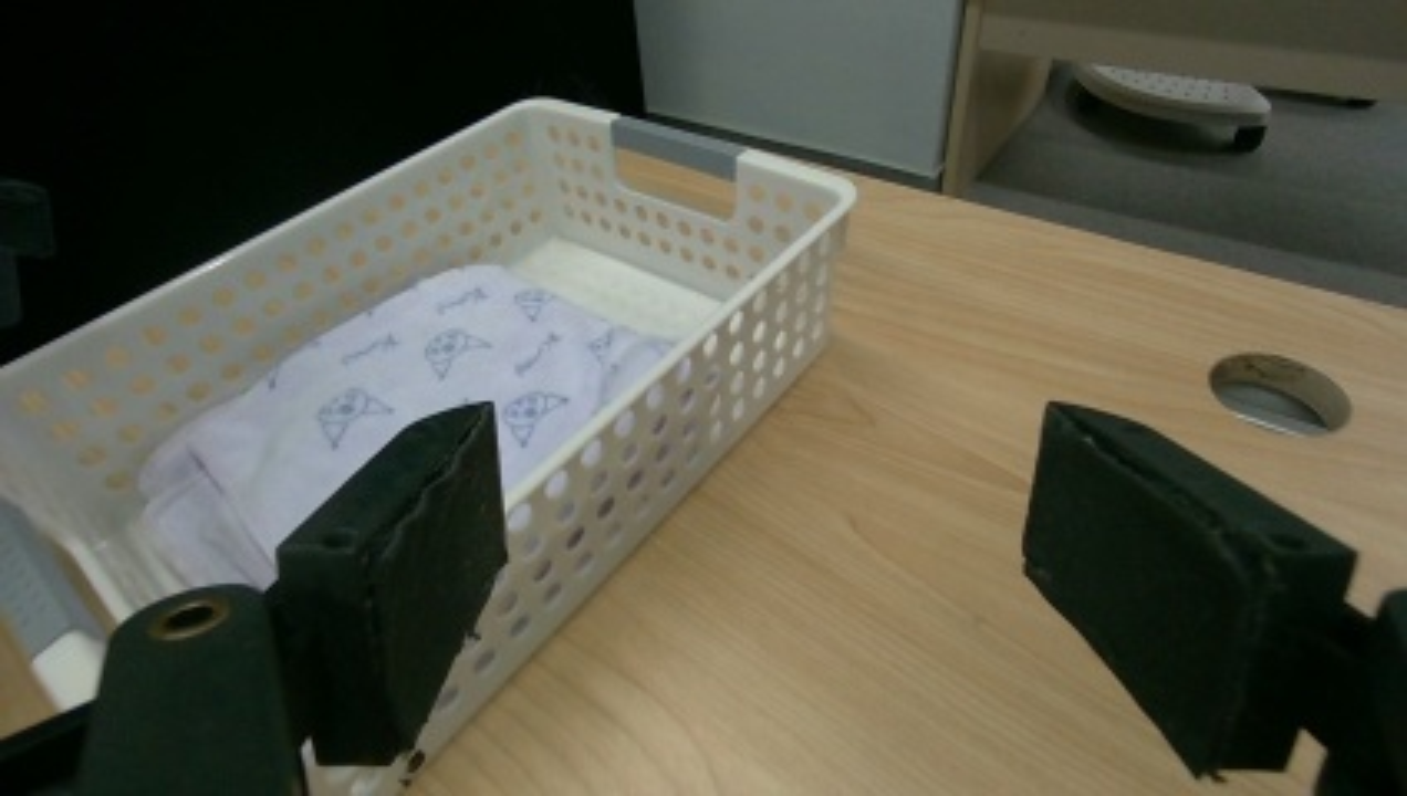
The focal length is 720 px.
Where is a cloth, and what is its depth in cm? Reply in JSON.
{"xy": [413, 383], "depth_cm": 31.3}
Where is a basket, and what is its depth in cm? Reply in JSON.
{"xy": [781, 300], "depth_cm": 27.6}
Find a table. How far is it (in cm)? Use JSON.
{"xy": [927, 548], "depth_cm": 26.6}
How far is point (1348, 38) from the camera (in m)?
0.981
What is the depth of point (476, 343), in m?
0.331
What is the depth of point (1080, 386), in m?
0.316
